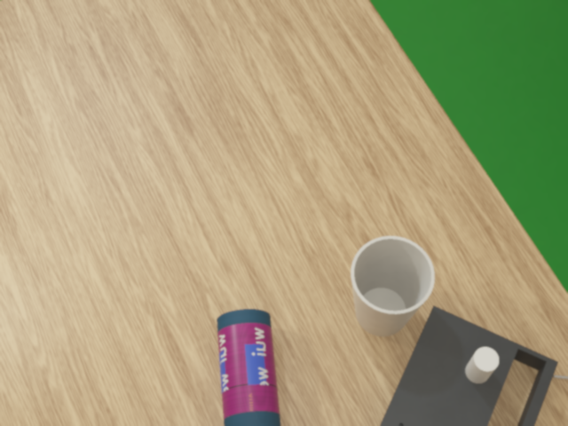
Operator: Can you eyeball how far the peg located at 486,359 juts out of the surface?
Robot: 4.4 centimeters
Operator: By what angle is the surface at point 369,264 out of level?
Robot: 83 degrees
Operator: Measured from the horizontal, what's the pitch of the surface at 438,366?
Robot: 0 degrees
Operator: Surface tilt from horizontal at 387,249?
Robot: 83 degrees
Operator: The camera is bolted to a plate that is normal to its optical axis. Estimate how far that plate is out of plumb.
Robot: 64 degrees
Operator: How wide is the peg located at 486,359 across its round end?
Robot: 2.4 centimeters
